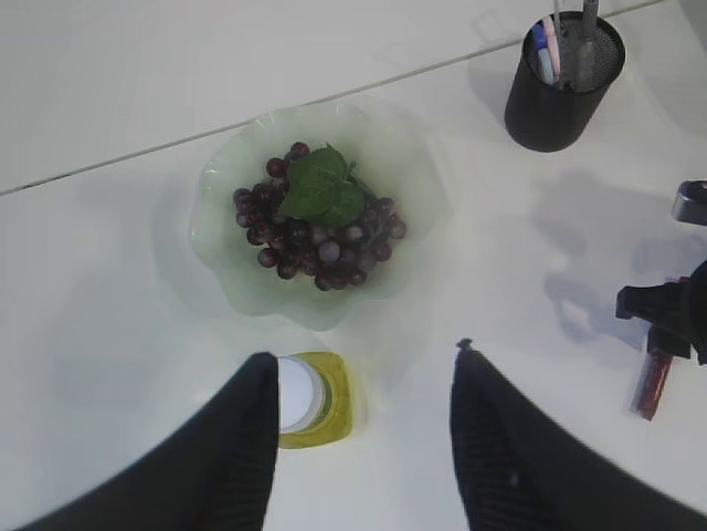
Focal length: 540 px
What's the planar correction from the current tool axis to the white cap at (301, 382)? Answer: left 1.3 inches / down 4.0 inches
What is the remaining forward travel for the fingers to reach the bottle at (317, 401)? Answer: roughly 5.9 inches
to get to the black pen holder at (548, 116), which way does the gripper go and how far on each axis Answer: right 6.7 inches / up 0.3 inches / forward 15.8 inches
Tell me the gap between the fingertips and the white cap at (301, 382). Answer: roughly 7.3 inches
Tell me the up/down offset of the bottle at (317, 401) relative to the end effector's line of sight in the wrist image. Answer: down 4.5 inches
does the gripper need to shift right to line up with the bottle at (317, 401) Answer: no
